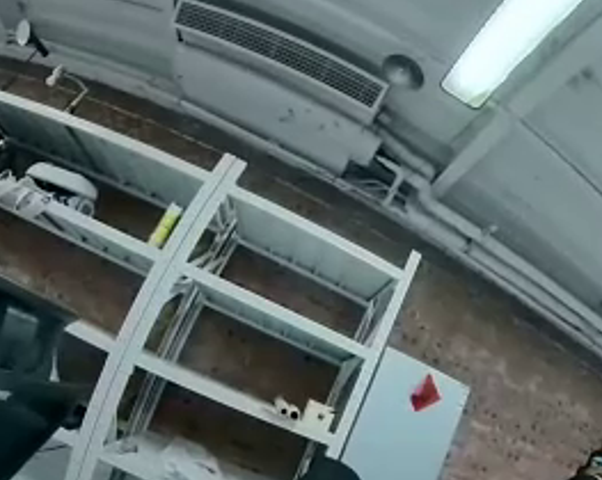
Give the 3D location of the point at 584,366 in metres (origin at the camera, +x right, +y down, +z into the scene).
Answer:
(2.590, 1.000, 2.351)

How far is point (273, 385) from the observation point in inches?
80.91

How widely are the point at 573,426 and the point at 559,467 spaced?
413mm

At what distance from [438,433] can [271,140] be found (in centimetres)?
221.4

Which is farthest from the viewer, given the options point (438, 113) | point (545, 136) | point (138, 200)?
point (138, 200)

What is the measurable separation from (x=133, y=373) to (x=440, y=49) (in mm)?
2468

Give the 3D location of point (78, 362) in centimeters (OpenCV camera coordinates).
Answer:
(-140.0, 63.6, 199.4)

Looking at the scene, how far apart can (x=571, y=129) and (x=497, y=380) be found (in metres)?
1.849

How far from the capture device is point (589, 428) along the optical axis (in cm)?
210.7

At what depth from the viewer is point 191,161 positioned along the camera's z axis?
2.626m

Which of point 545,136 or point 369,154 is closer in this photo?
point 545,136

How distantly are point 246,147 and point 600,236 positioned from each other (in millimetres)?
2637

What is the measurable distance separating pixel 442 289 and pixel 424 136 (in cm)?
110.0

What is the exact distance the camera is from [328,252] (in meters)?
1.854

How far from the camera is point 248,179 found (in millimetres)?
2613

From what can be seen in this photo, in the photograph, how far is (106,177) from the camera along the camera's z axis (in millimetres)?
2443

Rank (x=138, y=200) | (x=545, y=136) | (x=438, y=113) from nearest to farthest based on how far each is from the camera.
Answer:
(x=545, y=136), (x=438, y=113), (x=138, y=200)

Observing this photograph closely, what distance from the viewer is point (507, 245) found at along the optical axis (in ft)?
8.761

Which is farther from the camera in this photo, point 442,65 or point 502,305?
point 502,305

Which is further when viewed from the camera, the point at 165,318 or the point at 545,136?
the point at 165,318

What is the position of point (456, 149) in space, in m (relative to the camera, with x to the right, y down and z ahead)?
(0.988, -0.653, 2.258)

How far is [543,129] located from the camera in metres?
1.740

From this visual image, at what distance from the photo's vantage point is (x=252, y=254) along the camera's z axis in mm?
2375
